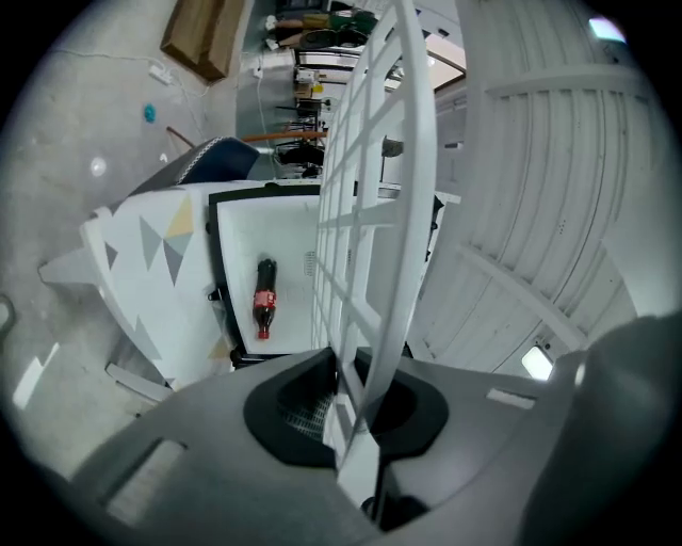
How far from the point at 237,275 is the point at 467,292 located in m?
2.461

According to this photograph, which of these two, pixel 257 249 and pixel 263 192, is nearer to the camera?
pixel 263 192

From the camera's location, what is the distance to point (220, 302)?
0.342 meters

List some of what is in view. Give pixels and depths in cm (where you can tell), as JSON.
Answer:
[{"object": "bottle", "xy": [264, 299], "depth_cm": 41.9}, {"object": "shelf", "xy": [379, 192]}]

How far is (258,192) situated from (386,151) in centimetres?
97.4

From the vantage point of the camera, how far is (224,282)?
32.7 centimetres

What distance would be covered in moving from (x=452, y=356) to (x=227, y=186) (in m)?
3.114

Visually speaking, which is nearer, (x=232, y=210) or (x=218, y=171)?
(x=232, y=210)

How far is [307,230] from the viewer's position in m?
0.517

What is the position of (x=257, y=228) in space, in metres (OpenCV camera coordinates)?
(-0.269, -0.131, 0.478)

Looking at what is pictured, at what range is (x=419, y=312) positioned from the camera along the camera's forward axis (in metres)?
2.689

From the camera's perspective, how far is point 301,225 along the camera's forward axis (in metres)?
0.507

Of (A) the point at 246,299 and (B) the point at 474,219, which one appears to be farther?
(B) the point at 474,219

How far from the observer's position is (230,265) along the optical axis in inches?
13.14

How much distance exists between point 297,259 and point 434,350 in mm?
3059

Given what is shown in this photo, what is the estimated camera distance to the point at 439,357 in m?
2.329

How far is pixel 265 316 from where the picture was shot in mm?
407

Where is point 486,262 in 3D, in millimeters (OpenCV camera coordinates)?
(1567, -67, 1377)
